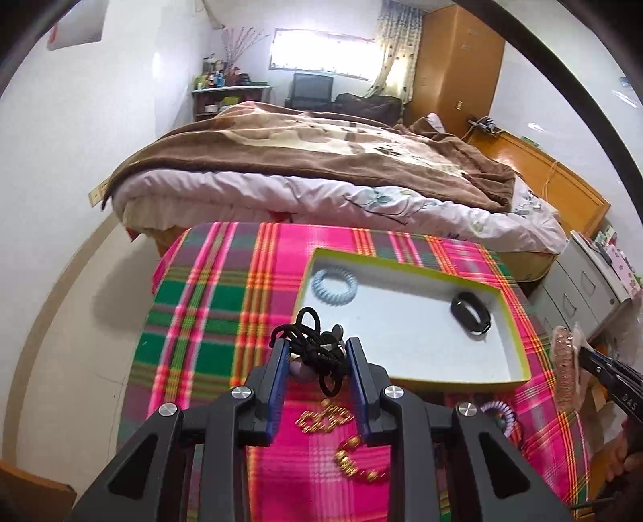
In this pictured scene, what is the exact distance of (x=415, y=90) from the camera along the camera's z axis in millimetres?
1853

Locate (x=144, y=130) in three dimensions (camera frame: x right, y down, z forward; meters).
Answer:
(-1.228, -1.056, 1.163)

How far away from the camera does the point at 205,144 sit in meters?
0.655

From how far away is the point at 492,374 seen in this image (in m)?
0.229

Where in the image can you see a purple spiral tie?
(500, 413)

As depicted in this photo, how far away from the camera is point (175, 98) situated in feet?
4.555

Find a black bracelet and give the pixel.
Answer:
(471, 315)

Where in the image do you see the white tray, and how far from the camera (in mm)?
[402, 353], 242 mm

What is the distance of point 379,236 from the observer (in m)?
0.391

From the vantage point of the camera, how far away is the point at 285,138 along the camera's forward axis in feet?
2.785

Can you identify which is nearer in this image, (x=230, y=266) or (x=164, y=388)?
(x=164, y=388)

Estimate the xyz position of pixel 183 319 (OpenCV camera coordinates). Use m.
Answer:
(-0.145, 0.041, 0.236)

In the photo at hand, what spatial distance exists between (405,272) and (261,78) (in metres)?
2.785

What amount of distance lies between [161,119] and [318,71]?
168.9 centimetres

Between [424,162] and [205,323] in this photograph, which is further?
[424,162]

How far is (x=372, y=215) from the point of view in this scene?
62.5 centimetres

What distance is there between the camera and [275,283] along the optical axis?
0.954 feet

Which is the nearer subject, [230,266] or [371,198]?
[230,266]

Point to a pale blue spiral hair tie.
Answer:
(335,286)

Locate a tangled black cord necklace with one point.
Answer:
(317,345)

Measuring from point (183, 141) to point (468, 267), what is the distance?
2.801ft

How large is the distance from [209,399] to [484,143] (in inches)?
93.34
